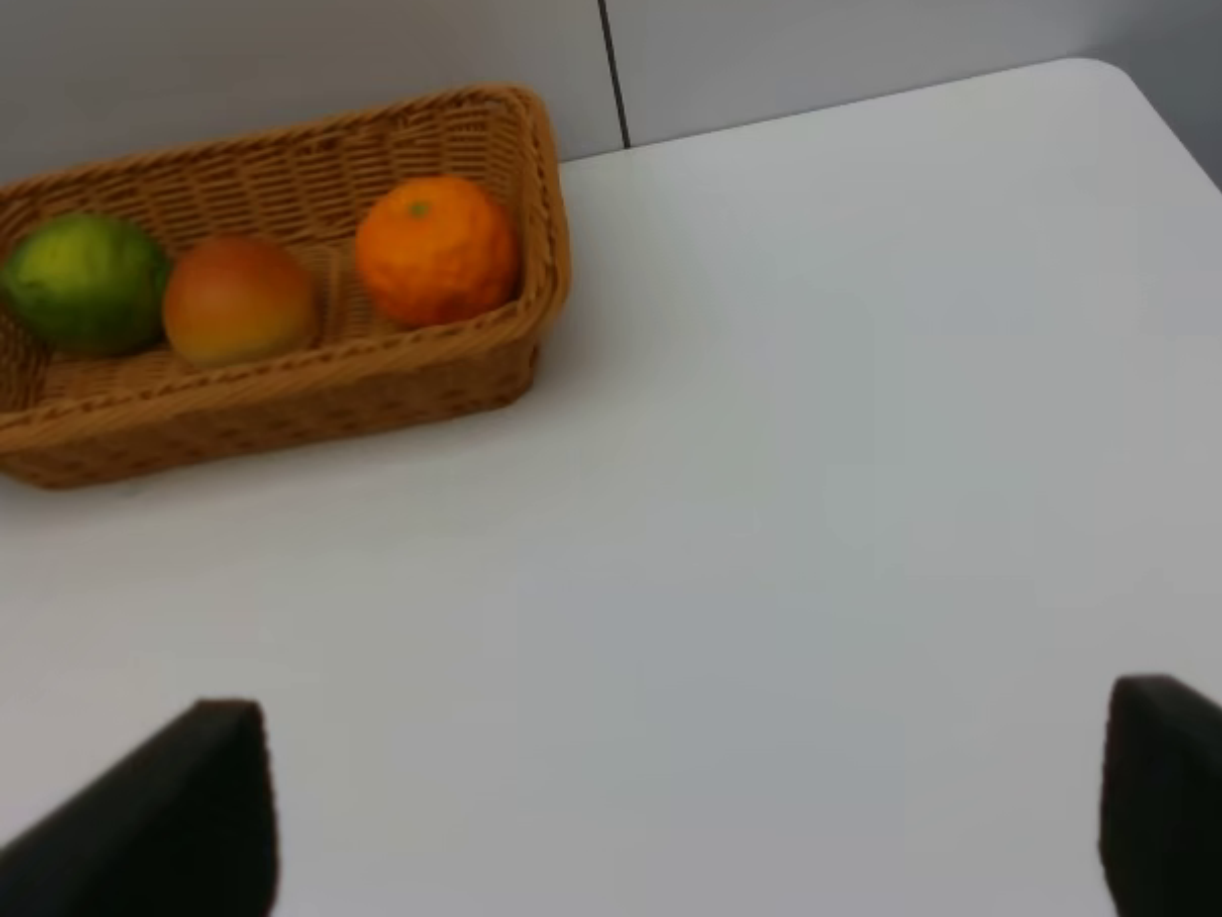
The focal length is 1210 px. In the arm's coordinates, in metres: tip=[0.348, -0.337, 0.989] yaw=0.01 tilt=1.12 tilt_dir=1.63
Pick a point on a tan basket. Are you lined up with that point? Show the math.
Tan basket: pixel (303, 400)
Where the gripper would land if it went straight down: below the picture
Gap right in the picture ~ -0.170 m
Gap up in the picture ~ 0.291 m
Picture right, in the arm's axes = (cos(yaw), sin(yaw)) = (cos(0.01), sin(0.01)) = (1.000, 0.010)
Picture up, in the arm's axes = (-sin(yaw), cos(yaw)) = (-0.010, 1.000)
Move = gap right * picture right + gap up * picture up = -0.170 * (1.000, 0.010) + 0.291 * (-0.010, 1.000) = (-0.173, 0.289) m
New position = tip + move = (0.348, -0.337) + (-0.173, 0.289) = (0.175, -0.048) m
Length of the move = sqrt((-0.173)**2 + 0.289**2) = 0.337 m
Lined up (within 0.02 m)? 0.337 >= 0.02, so no
